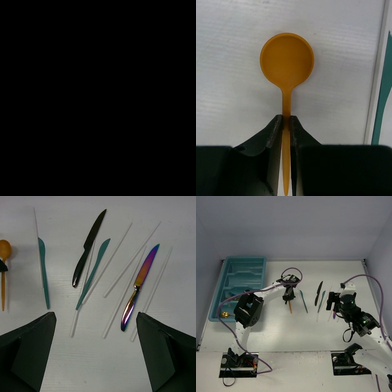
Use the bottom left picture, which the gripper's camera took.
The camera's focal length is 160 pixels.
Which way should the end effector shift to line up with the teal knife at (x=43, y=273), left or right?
Left
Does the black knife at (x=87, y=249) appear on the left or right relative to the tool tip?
Left
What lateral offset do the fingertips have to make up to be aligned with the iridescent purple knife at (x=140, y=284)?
3.9 inches right
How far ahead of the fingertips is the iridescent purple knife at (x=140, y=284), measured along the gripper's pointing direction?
~6.4 inches
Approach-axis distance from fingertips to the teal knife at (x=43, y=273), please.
~8.0 inches
